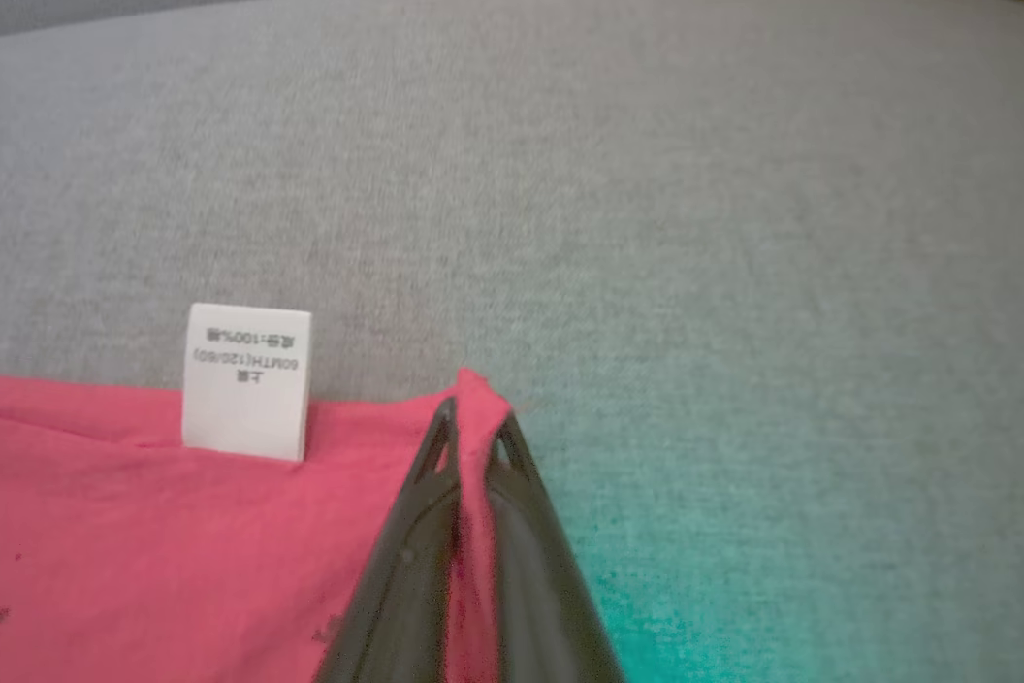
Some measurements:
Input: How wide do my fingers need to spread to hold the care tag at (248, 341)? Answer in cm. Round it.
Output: around 3 centimetres
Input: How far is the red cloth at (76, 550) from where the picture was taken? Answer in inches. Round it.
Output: around 4 inches
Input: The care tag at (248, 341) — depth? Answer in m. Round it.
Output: around 0.10 metres
